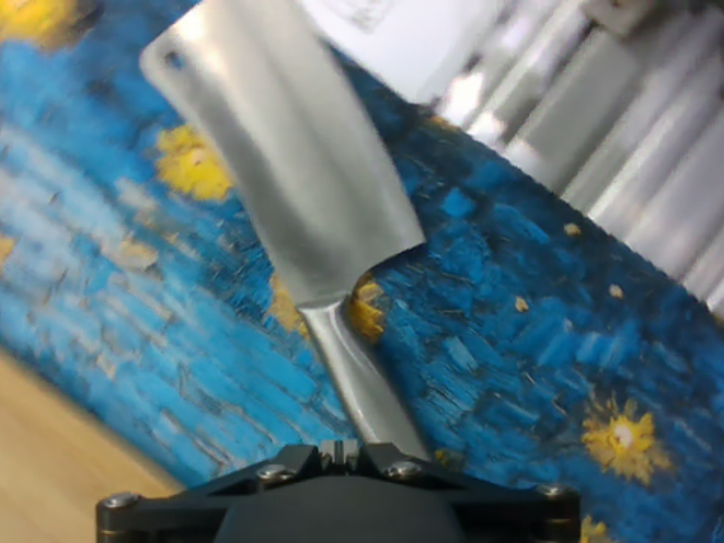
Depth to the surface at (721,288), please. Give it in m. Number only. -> 0.377
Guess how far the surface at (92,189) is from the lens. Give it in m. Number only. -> 0.365
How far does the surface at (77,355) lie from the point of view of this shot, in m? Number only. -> 0.369
